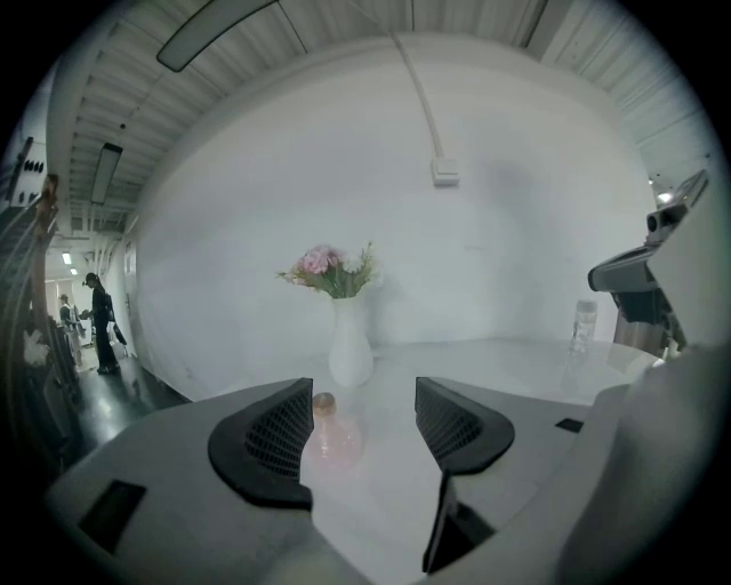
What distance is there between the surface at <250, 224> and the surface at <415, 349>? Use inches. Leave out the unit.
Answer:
34.1
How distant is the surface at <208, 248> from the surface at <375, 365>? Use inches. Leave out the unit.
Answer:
41.8
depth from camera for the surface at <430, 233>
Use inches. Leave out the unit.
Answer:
21.5
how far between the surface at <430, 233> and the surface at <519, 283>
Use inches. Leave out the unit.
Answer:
14.8
